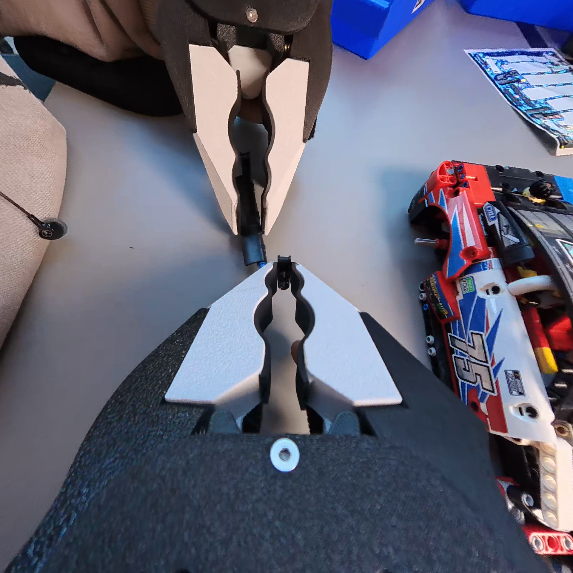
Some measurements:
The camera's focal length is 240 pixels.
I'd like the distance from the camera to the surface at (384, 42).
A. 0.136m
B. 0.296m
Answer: B. 0.296m
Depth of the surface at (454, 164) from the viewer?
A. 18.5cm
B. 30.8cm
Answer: A. 18.5cm
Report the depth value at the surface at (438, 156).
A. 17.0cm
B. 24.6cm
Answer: B. 24.6cm
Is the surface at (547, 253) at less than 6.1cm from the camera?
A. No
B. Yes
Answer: A. No
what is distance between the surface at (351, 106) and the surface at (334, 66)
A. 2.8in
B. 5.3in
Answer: A. 2.8in
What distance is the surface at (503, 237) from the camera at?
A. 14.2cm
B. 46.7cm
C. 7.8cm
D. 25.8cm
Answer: A. 14.2cm
